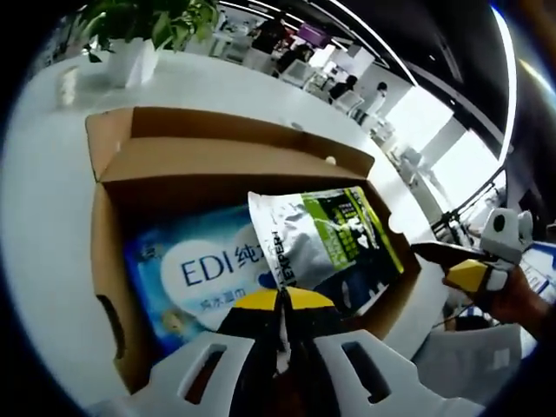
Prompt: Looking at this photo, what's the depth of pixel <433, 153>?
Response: 139.1 inches

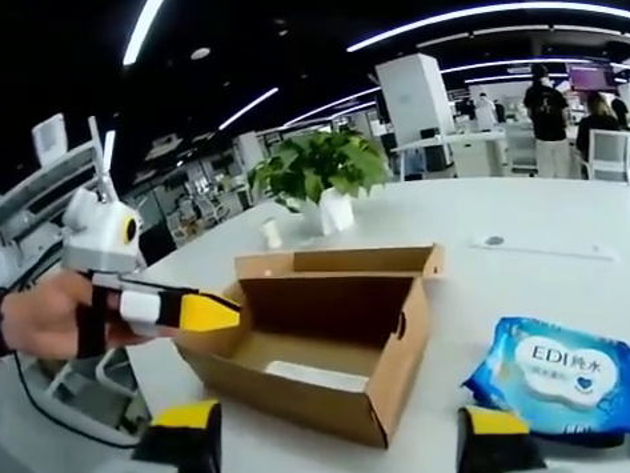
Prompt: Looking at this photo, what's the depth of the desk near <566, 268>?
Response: 12.0 inches

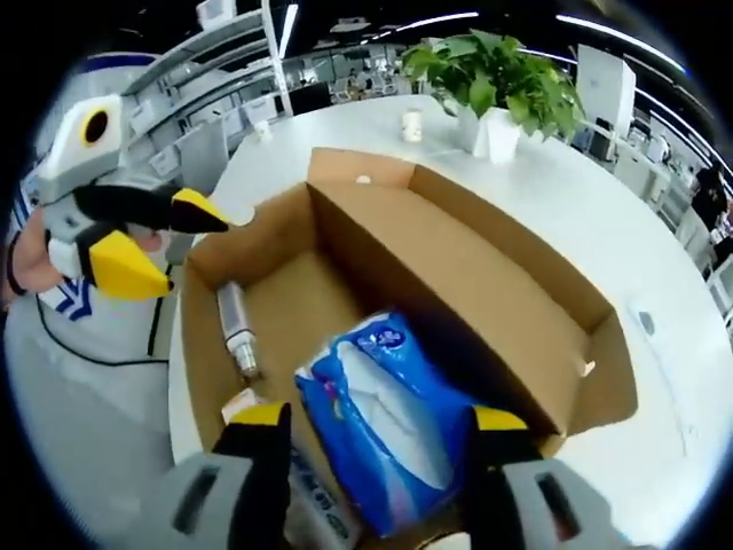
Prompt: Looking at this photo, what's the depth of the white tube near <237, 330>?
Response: 7.7 inches

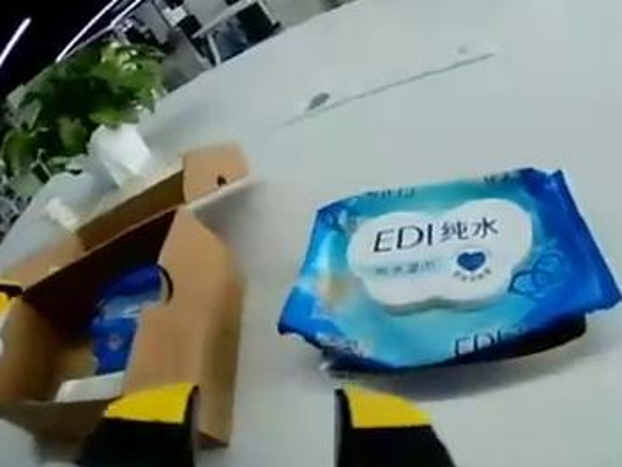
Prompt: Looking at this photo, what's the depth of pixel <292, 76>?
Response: 24.8 inches

